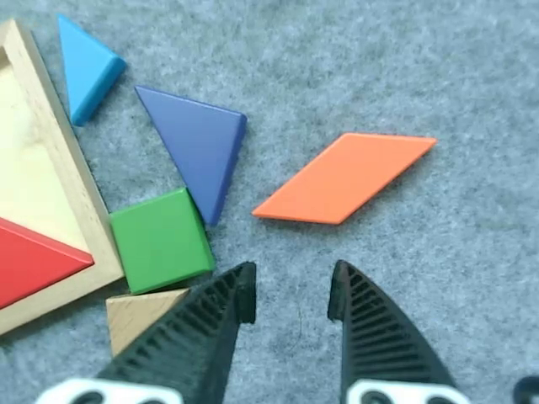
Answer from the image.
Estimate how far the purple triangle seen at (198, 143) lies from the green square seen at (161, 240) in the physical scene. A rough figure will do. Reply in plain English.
The real-world distance between the green square seen at (161, 240) and the purple triangle seen at (198, 143) is approximately 43 mm.
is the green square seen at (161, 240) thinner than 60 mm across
Yep
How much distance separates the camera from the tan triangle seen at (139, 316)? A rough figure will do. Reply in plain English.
The distance between the lens and the tan triangle seen at (139, 316) is 158 mm.
